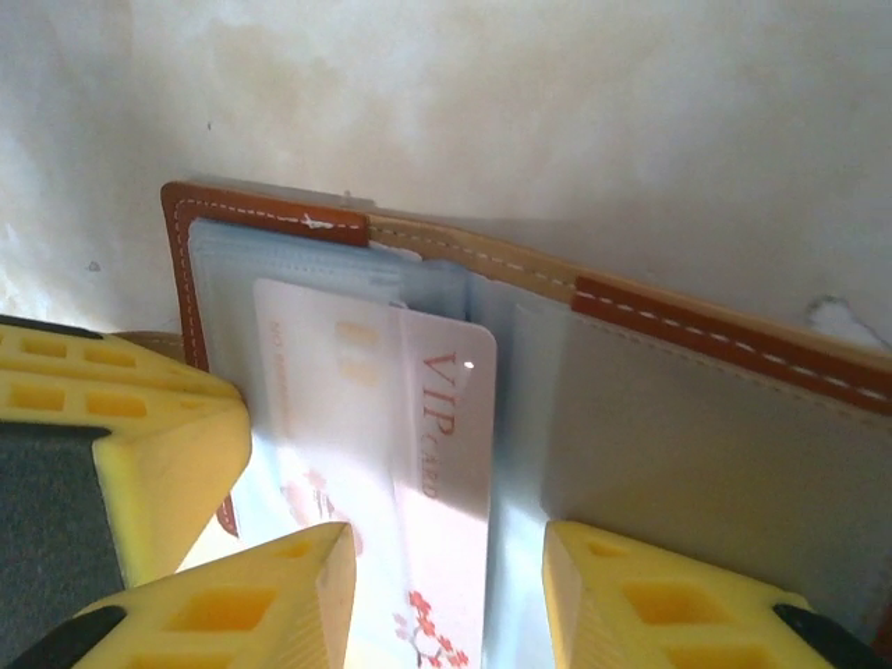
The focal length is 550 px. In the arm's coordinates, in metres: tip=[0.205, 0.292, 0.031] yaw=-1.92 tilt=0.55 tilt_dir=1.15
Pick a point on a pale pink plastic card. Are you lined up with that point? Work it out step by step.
Pale pink plastic card: at (377, 418)
Going straight down, the gripper lands at: (471, 520)
Offset right in the image ~ -0.021 m
Offset up in the image ~ 0.015 m
Image right, in the arm's axes = (cos(yaw), sin(yaw)) = (cos(-1.92), sin(-1.92)) = (-0.342, -0.940)
Image up, in the arm's axes = (-sin(yaw), cos(yaw)) = (0.940, -0.342)
Move = offset right * image right + offset up * image up = -0.021 * (-0.342, -0.940) + 0.015 * (0.940, -0.342) = (0.021, 0.015) m
New position = tip + move = (0.205, 0.292) + (0.021, 0.015) = (0.226, 0.307) m
Length of the move = sqrt(0.021**2 + 0.015**2) = 0.026 m
Lined up (within 0.02 m)? 0.026 >= 0.02, so no
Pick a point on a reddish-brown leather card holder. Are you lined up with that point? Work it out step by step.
Reddish-brown leather card holder: at (697, 418)
Going straight down, the gripper lands at: (471, 520)
Offset right in the image ~ 0.032 m
Offset up in the image ~ 0.029 m
Image right, in the arm's axes = (cos(yaw), sin(yaw)) = (cos(-1.92), sin(-1.92)) = (-0.342, -0.940)
Image up, in the arm's axes = (-sin(yaw), cos(yaw)) = (0.940, -0.342)
Move = offset right * image right + offset up * image up = 0.032 * (-0.342, -0.940) + 0.029 * (0.940, -0.342) = (0.016, -0.040) m
New position = tip + move = (0.205, 0.292) + (0.016, -0.040) = (0.221, 0.252) m
Length of the move = sqrt(0.016**2 + (-0.040)**2) = 0.043 m
Lined up (within 0.02 m)? 0.043 >= 0.02, so no
